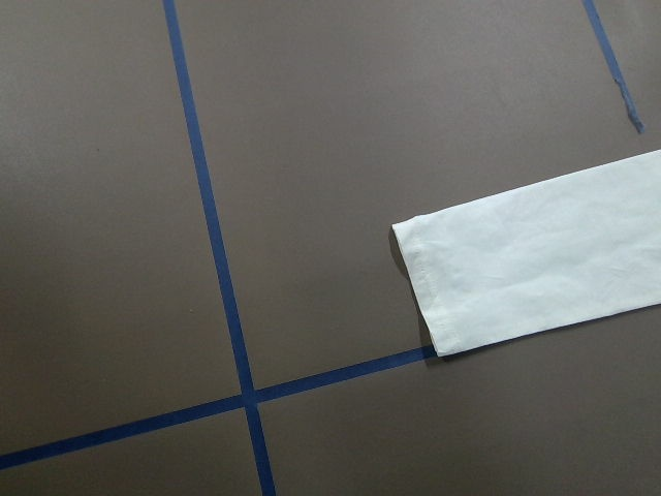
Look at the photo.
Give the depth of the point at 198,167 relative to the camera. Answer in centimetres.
Its depth is about 41.4 cm.
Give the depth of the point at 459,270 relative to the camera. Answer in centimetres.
Its depth is about 41.0 cm.
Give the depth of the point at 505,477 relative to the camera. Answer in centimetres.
Its depth is about 38.0 cm.
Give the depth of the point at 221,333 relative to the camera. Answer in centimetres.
Its depth is about 38.8 cm.
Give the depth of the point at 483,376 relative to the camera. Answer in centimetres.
Its depth is about 39.5 cm.
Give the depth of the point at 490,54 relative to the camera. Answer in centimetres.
Its depth is about 45.6 cm.
